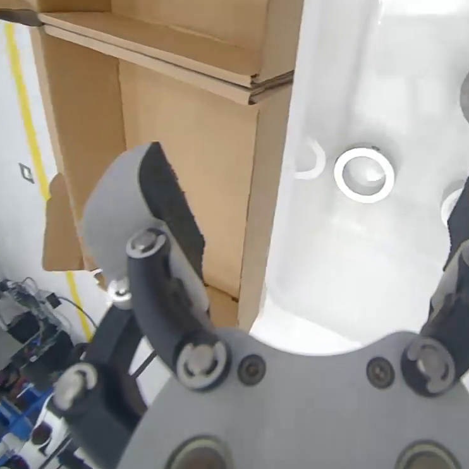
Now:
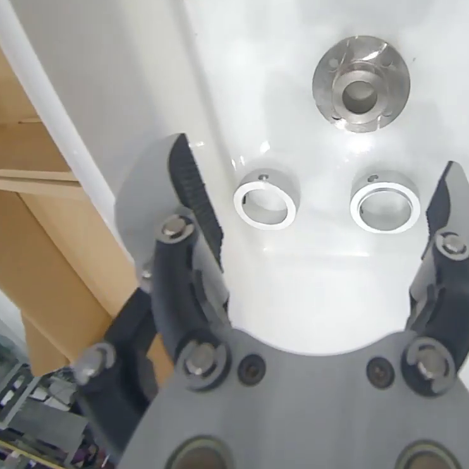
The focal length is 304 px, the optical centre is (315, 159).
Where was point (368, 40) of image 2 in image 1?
out of view
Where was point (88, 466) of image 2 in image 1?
[3, 391]
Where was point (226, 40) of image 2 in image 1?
[406, 17]
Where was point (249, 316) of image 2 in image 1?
[280, 280]
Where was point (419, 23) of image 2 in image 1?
out of view
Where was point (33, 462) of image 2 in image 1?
out of view
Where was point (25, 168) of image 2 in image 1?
[197, 58]
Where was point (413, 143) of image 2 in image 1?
out of view
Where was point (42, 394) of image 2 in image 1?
out of view
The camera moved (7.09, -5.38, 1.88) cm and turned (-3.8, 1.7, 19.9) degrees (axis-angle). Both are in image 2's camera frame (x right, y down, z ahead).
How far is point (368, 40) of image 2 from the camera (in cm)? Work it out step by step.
In image 1: out of view, so can't triangulate
Estimated depth ≈ 16.5 cm
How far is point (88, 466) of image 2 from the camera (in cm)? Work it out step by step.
In image 1: (3, 391)
Lens distortion: too large to triangulate
Estimated depth ≈ 287.8 cm
